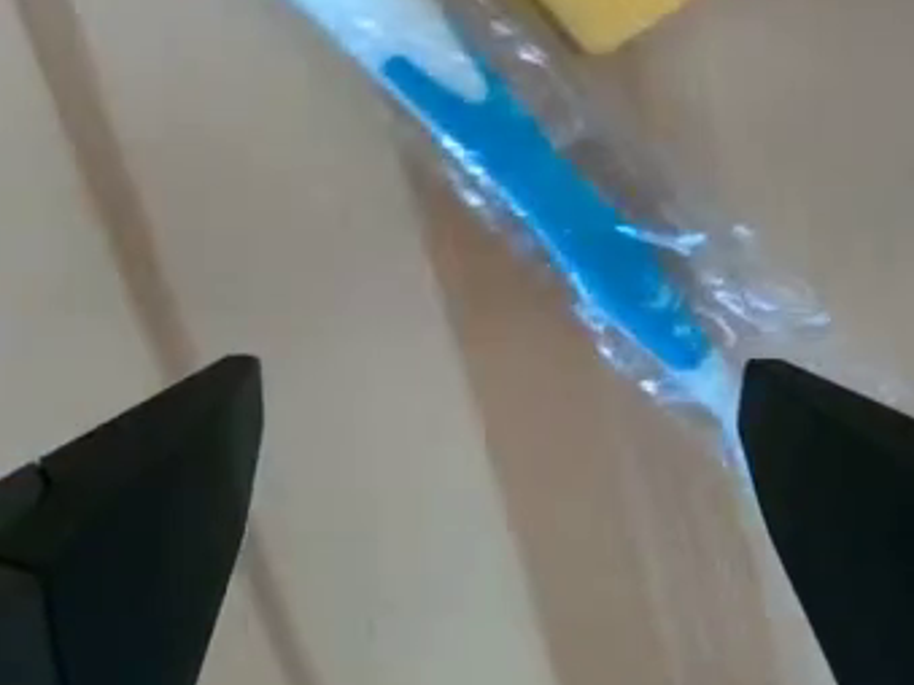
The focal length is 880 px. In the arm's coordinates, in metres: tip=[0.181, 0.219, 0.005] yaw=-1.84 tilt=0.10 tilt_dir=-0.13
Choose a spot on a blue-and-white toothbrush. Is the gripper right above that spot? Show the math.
Blue-and-white toothbrush: pixel (508, 163)
Spot straight below the gripper: (494, 340)
Gap right in the picture ≈ 0.000 m
Gap up in the picture ≈ 0.027 m
Picture right, in the arm's axes = (cos(yaw), sin(yaw)) = (cos(-1.84), sin(-1.84)) = (-0.266, -0.964)
Picture up, in the arm's axes = (-sin(yaw), cos(yaw)) = (0.964, -0.266)
Move = gap right × picture right + gap up × picture up = 0.000 × (-0.266, -0.964) + 0.027 × (0.964, -0.266) = (0.026, -0.007) m
New position = tip + move = (0.181, 0.219) + (0.026, -0.007) = (0.207, 0.212) m
Distance to move = √(0.026² + (-0.007)²) = 0.027 m
Lined up (within 0.02 m)? 0.027 ≥ 0.02, so no
